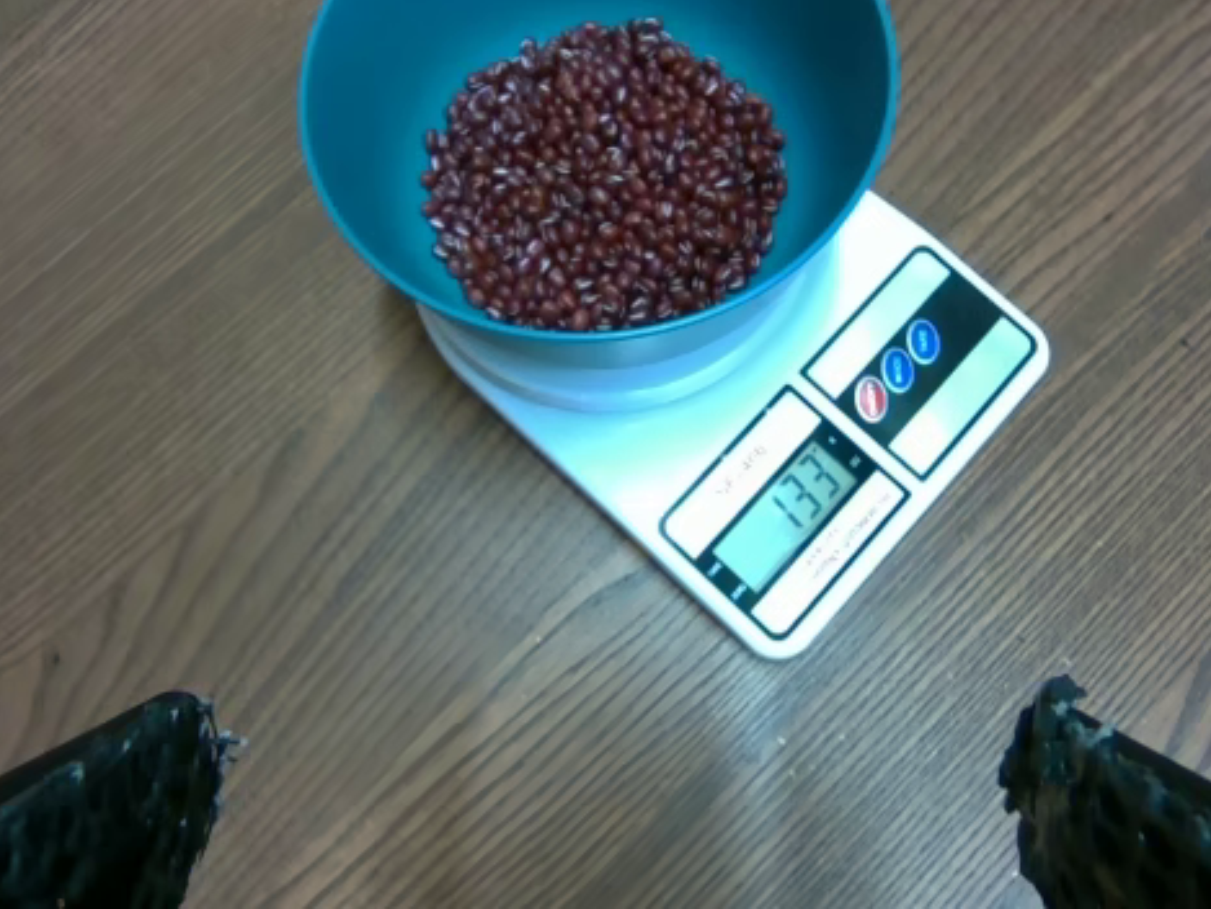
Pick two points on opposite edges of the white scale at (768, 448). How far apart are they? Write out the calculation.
True size ≈ 15.1 cm
Edge pixels: (591, 500), (876, 197)
Size in pixels = √((876 − 591)² + (500 − 197)²) = 416 px
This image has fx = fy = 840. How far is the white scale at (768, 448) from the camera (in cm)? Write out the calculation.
Distance = focal length × true size ÷ size in pixels = 840 × 15.1 ÷ 416 = 30.5 cm
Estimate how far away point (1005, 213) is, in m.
0.325
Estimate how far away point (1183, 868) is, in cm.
6.9
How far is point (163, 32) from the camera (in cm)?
37.5
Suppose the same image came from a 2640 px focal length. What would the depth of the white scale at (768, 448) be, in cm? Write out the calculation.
Distance = focal length × true size ÷ size in pixels = 2640 × 15.1 ÷ 416 = 95.8 cm
